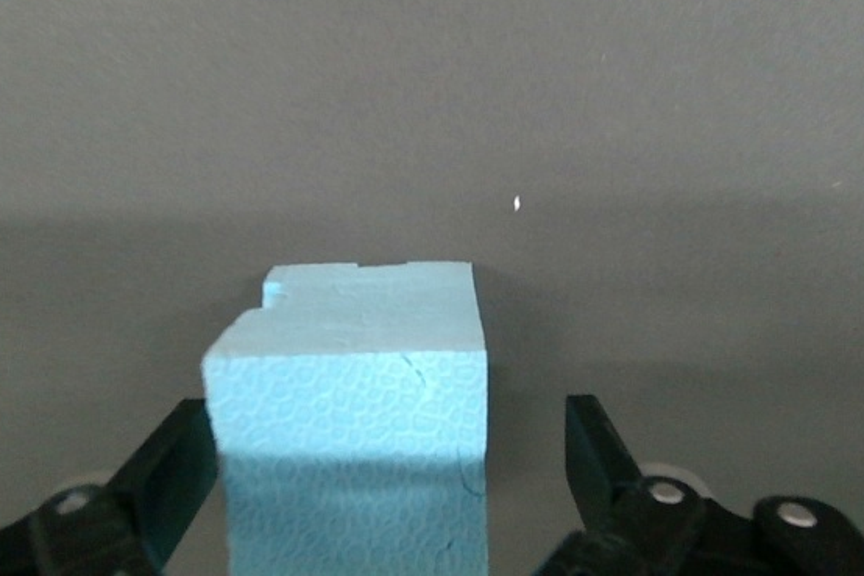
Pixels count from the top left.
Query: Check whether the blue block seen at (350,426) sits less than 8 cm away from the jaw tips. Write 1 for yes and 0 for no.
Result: 1
